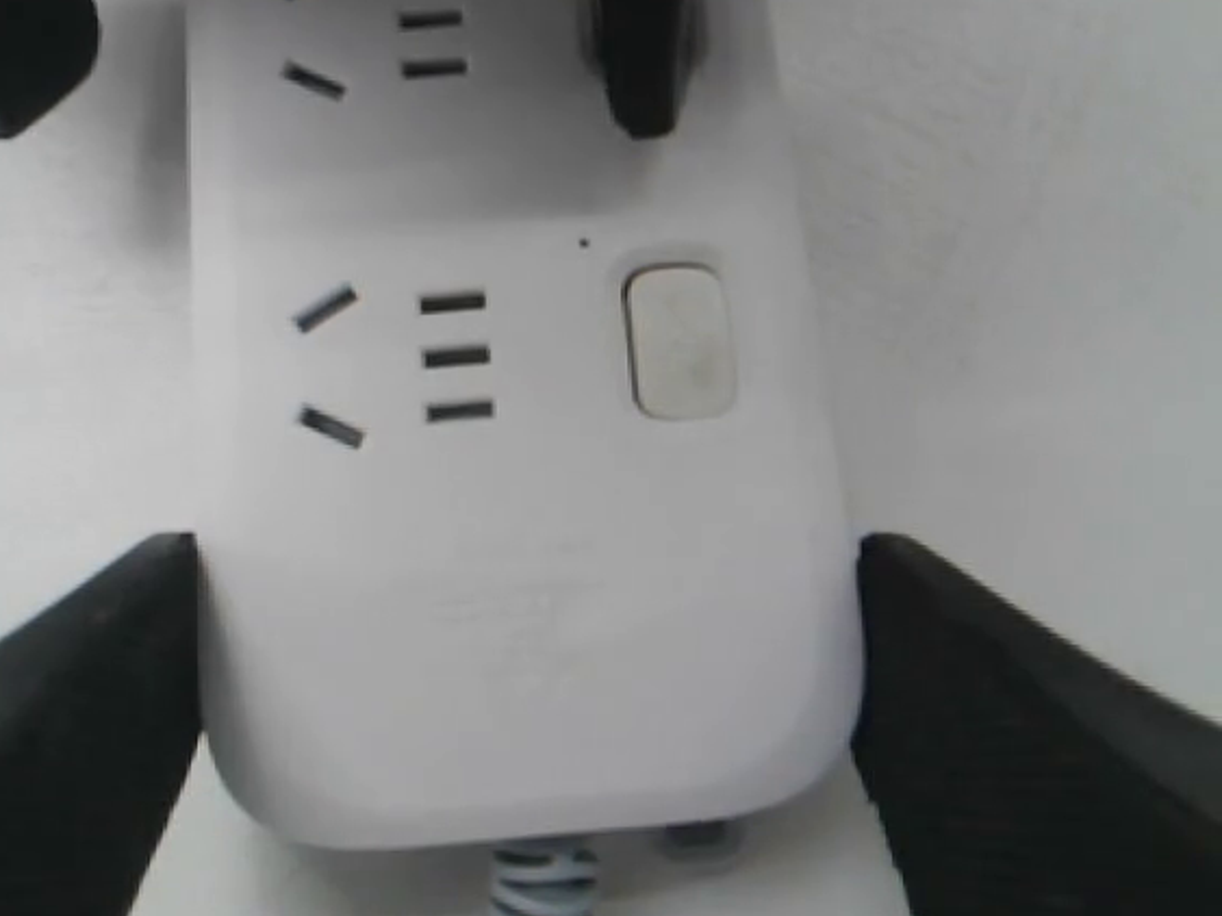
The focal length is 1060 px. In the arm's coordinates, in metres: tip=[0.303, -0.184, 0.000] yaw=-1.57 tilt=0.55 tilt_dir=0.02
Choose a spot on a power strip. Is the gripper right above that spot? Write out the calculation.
Power strip: pixel (530, 548)
Going straight down, the gripper lands at: (538, 655)
Gap right in the image ~ -0.001 m
Gap up in the image ~ 0.012 m
Image right, in the arm's axes = (cos(yaw), sin(yaw)) = (cos(-1.57), sin(-1.57)) = (0.001, -1.000)
Image up, in the arm's axes = (-sin(yaw), cos(yaw)) = (1.000, 0.001)
Move = gap right * image right + gap up * image up = -0.001 * (0.001, -1.000) + 0.012 * (1.000, 0.001) = (0.012, 0.001) m
Target = tip + move = (0.303, -0.184) + (0.012, 0.001) = (0.315, -0.183) m
Length of the move = sqrt(0.012**2 + 0.001**2) = 0.012 m
Lined up (within 0.02 m)? 0.012 < 0.02, so yes
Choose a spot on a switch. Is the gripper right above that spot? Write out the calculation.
Switch: pixel (673, 304)
Going straight down, the gripper lands at: (538, 655)
Gap right in the image ~ 0.014 m
Gap up in the image ~ 0.037 m
Image right, in the arm's axes = (cos(yaw), sin(yaw)) = (cos(-1.57), sin(-1.57)) = (0.001, -1.000)
Image up, in the arm's axes = (-sin(yaw), cos(yaw)) = (1.000, 0.001)
Move = gap right * image right + gap up * image up = 0.014 * (0.001, -1.000) + 0.037 * (1.000, 0.001) = (0.037, -0.014) m
Target = tip + move = (0.303, -0.184) + (0.037, -0.014) = (0.340, -0.198) m
Length of the move = sqrt(0.037**2 + (-0.014)**2) = 0.040 m
Lined up (within 0.02 m)? 0.040 >= 0.02, so no
